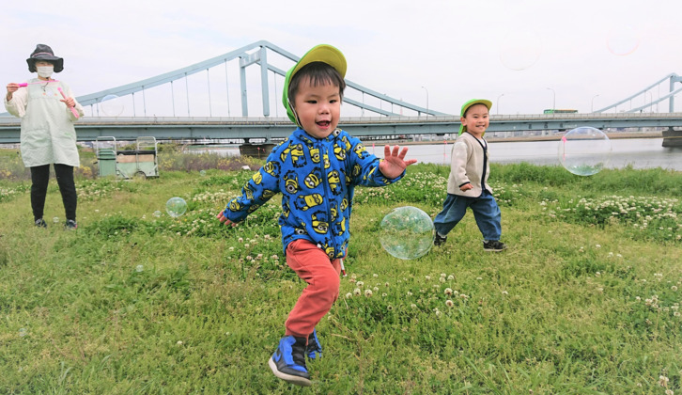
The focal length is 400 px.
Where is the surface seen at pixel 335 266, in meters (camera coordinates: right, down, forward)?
(-0.04, 0.49, 2.84)

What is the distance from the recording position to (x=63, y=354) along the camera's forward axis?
109 inches

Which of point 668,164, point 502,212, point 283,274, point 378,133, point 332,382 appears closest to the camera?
point 332,382

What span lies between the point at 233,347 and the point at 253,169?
15203mm

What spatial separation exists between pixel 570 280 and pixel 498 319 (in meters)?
1.21

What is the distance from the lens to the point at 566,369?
8.61 feet

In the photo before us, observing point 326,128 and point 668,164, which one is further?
point 668,164

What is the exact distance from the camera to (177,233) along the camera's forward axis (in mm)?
5737

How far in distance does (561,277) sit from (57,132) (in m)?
7.09

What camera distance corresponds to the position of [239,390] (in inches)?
97.8

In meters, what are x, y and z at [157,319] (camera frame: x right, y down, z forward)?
(-1.55, 1.02, 3.35)

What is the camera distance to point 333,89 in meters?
2.60

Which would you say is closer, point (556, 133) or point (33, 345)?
point (33, 345)

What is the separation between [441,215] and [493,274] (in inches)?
58.1

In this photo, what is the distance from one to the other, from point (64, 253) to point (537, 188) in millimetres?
9043

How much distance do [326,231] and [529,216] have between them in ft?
17.0

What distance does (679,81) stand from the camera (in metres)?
78.8

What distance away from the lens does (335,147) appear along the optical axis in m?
2.72

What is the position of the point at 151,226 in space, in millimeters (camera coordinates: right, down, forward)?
(-2848, 432, 5998)

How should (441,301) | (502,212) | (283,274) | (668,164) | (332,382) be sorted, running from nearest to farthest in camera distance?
(332,382) < (441,301) < (283,274) < (502,212) < (668,164)

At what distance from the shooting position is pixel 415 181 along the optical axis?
952 cm

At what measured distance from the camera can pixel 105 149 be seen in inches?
554

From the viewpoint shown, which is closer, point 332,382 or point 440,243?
point 332,382
